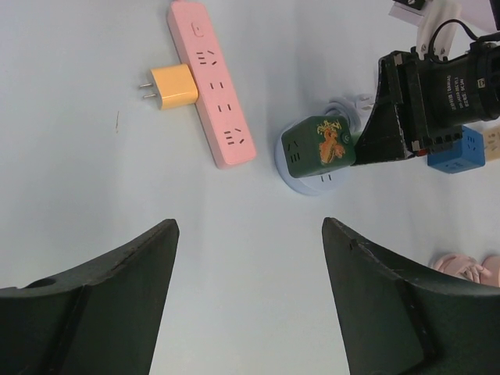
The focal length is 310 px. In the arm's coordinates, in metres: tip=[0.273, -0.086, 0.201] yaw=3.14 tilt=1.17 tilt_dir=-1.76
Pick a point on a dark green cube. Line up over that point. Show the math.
Dark green cube: at (318, 144)
Going straight down, the gripper lands at: (177, 250)
Gap right in the image ≈ 0.124 m
Gap up in the image ≈ 0.105 m
Image right, in the arm's axes = (cos(yaw), sin(yaw)) = (cos(3.14), sin(3.14)) = (-1.000, 0.002)
Image up, in the arm's axes = (-sin(yaw), cos(yaw)) = (-0.002, -1.000)
Move = gap right × image right + gap up × image up = 0.124 × (-1.000, 0.002) + 0.105 × (-0.002, -1.000) = (-0.124, -0.105) m
New position = tip + move = (0.273, -0.086) + (-0.124, -0.105) = (0.149, -0.191) m
Length of the move = √((-0.124)² + (-0.105)²) = 0.162 m
Lined up before moving (within 0.02 m)? 0.162 ≥ 0.02, so no
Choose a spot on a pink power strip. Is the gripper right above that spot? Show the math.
Pink power strip: at (191, 29)
Going straight down, the gripper lands at: (177, 250)
Gap right in the image ≈ -0.003 m
Gap up in the image ≈ 0.252 m
Image right, in the arm's axes = (cos(yaw), sin(yaw)) = (cos(3.14), sin(3.14)) = (-1.000, 0.002)
Image up, in the arm's axes = (-sin(yaw), cos(yaw)) = (-0.002, -1.000)
Move = gap right × image right + gap up × image up = -0.003 × (-1.000, 0.002) + 0.252 × (-0.002, -1.000) = (0.002, -0.252) m
New position = tip + move = (0.273, -0.086) + (0.002, -0.252) = (0.275, -0.338) m
Length of the move = √(0.002² + (-0.252)²) = 0.252 m
Lined up (within 0.02 m)? 0.252 ≥ 0.02, so no
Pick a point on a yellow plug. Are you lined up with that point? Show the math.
Yellow plug: at (173, 83)
Going straight down, the gripper lands at: (177, 250)
Gap right in the image ≈ -0.019 m
Gap up in the image ≈ 0.177 m
Image right, in the arm's axes = (cos(yaw), sin(yaw)) = (cos(3.14), sin(3.14)) = (-1.000, 0.002)
Image up, in the arm's axes = (-sin(yaw), cos(yaw)) = (-0.002, -1.000)
Move = gap right × image right + gap up × image up = -0.019 × (-1.000, 0.002) + 0.177 × (-0.002, -1.000) = (0.019, -0.177) m
New position = tip + move = (0.273, -0.086) + (0.019, -0.177) = (0.292, -0.263) m
Length of the move = √(0.019² + (-0.177)²) = 0.178 m
Lined up (within 0.02 m)? 0.178 ≥ 0.02, so no
